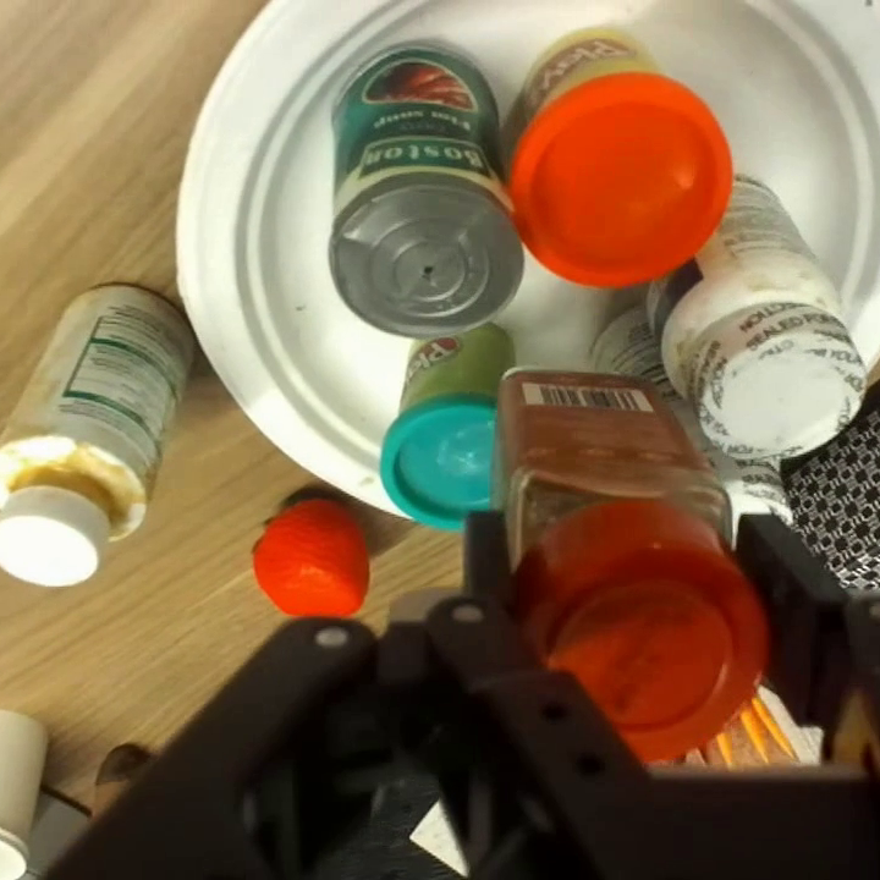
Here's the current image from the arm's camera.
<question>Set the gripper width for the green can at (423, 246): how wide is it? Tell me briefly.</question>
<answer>3.8 centimetres, roughly.</answer>
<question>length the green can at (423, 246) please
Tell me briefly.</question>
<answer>Around 7.5 centimetres, longest side.</answer>
